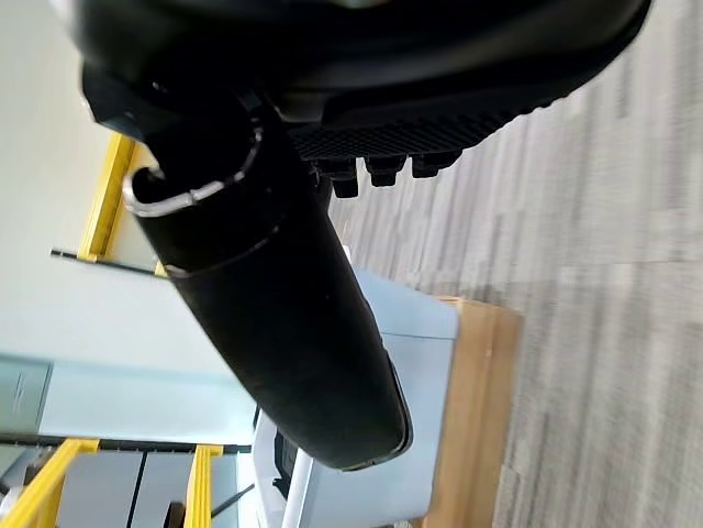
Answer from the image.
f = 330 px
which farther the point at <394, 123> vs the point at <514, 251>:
The point at <514, 251>
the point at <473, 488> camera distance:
673 mm
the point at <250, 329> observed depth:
62 mm
